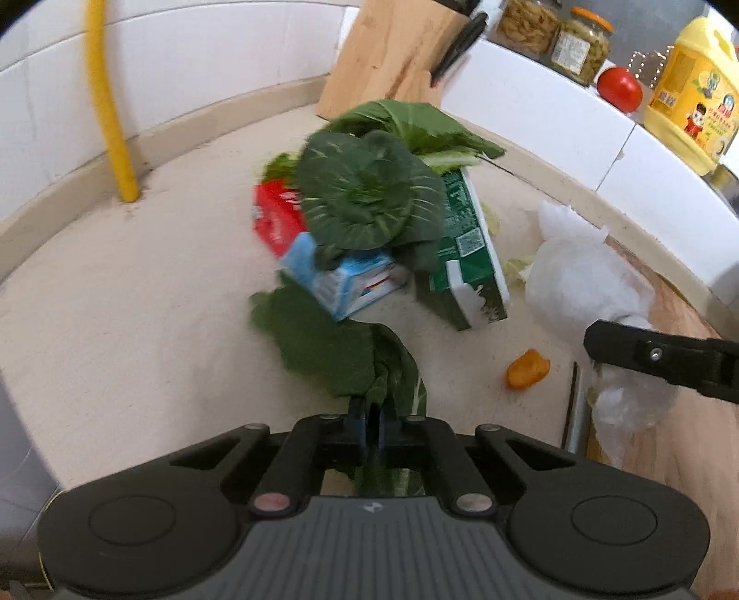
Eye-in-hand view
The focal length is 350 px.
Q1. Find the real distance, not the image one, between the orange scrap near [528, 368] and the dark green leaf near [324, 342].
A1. 12.9 centimetres

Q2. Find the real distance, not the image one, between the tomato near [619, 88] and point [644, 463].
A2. 44.6 centimetres

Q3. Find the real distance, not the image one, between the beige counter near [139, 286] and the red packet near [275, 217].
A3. 10.8 centimetres

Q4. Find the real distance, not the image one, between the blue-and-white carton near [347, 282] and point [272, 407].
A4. 7.9 centimetres

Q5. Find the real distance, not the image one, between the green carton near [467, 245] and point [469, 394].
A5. 9.1 centimetres

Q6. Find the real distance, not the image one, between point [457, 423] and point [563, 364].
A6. 11.1 centimetres

